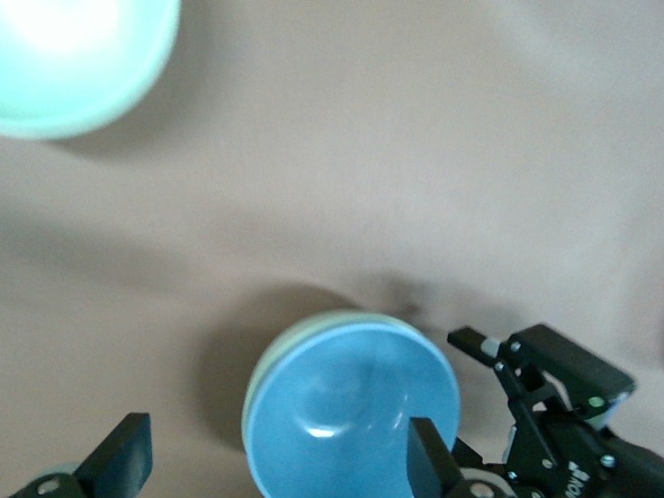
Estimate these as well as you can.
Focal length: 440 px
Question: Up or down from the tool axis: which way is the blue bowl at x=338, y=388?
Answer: Move down.

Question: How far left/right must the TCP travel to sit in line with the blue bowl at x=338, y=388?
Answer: 1.3 inches right, more or less.

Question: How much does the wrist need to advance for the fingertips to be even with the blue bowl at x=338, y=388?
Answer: Roughly 5.7 inches.

